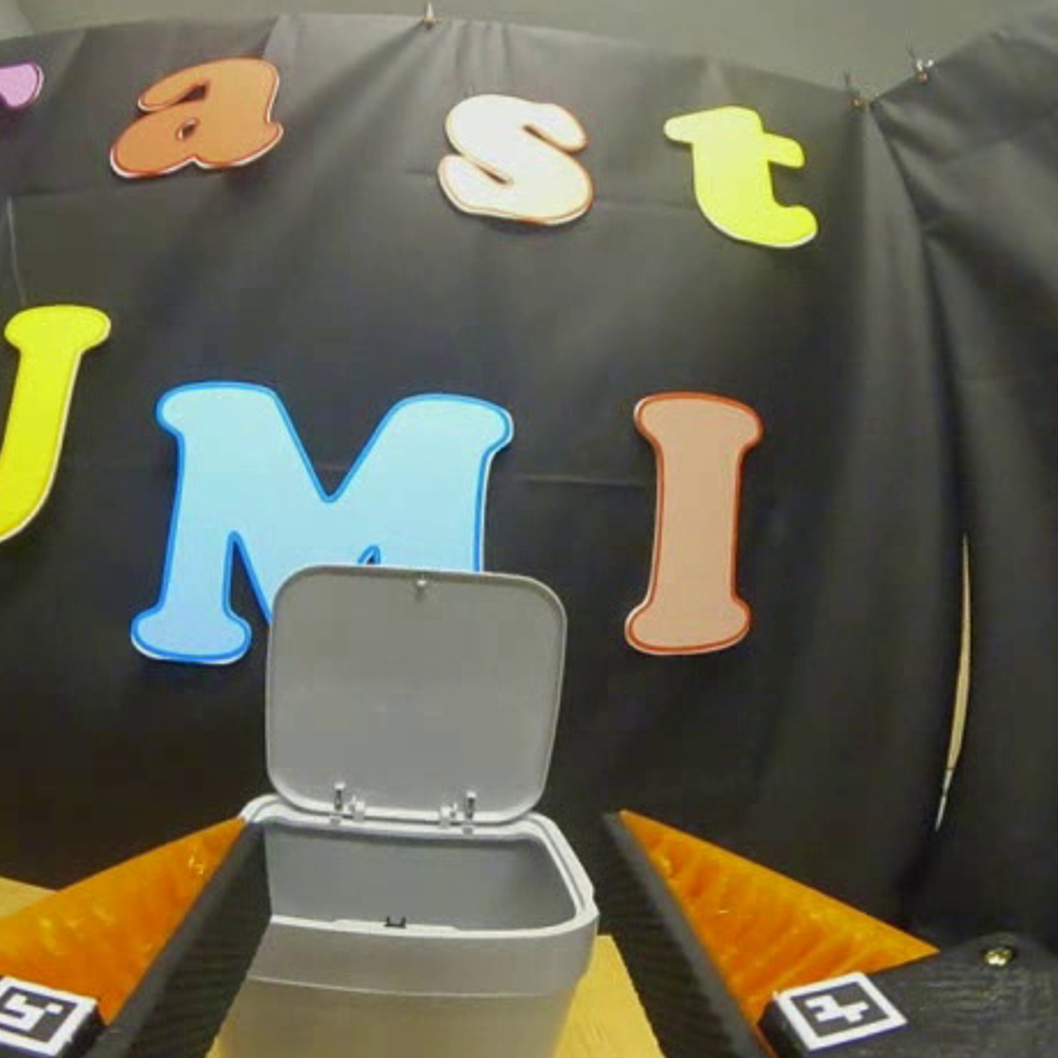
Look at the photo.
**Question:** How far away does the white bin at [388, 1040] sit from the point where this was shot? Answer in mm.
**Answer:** 252 millimetres

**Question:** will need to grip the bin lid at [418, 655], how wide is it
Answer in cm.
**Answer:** 18.9 centimetres

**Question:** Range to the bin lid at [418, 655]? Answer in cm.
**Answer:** 45.0 centimetres

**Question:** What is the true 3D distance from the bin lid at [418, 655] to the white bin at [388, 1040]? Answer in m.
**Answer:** 0.263 metres

